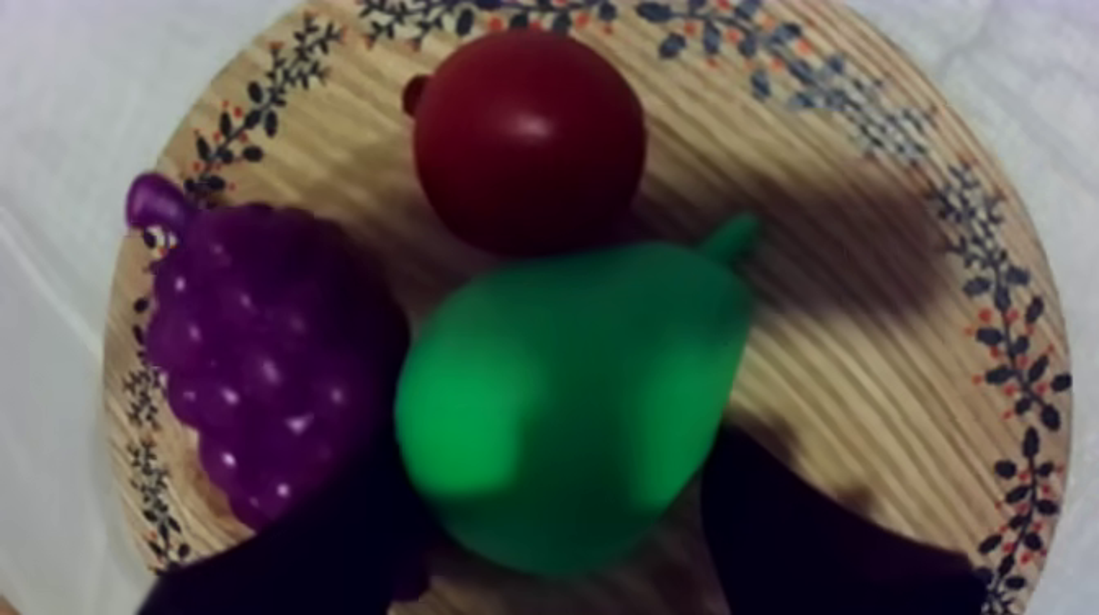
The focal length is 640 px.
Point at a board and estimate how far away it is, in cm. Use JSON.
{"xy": [916, 409], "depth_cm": 15.0}
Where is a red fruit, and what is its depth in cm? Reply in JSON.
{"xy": [522, 139], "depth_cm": 11.9}
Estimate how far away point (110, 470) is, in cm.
21.8
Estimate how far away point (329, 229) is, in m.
0.159
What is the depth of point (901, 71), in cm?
13.4
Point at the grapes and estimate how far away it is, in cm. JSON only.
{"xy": [270, 368], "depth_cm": 13.1}
